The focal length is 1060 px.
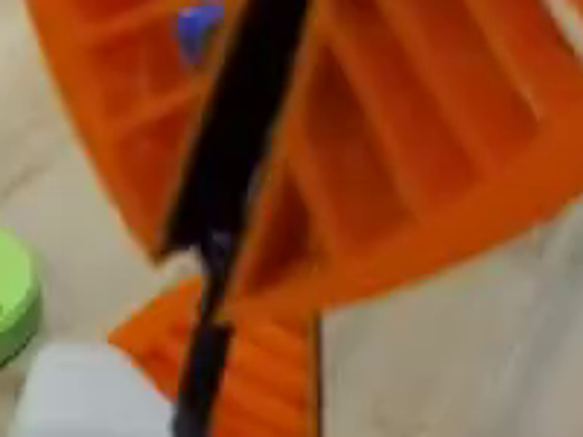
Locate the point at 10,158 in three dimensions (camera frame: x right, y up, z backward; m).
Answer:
(-0.134, 0.029, -0.511)

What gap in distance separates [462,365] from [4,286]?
178mm

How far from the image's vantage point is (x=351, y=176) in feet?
0.40

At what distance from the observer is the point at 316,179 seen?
121 mm

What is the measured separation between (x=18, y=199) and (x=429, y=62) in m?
0.40

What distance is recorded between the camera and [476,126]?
4.40 inches

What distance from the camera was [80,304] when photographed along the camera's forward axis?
0.43 meters

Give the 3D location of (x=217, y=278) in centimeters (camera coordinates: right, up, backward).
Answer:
(-1.0, -0.8, -14.0)

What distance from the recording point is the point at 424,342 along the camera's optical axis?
421 mm

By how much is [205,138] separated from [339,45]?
2.4 centimetres

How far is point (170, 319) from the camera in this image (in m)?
0.17

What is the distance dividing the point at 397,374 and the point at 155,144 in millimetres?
280

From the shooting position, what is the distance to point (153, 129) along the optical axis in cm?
13.8

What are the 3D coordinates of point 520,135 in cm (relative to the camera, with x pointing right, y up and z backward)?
(2.4, 0.9, -11.3)

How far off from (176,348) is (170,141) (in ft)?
0.14

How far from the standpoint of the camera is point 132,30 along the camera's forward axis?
5.27 inches

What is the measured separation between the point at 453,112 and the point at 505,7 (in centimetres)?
1.2

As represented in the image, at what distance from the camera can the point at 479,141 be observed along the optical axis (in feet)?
0.37
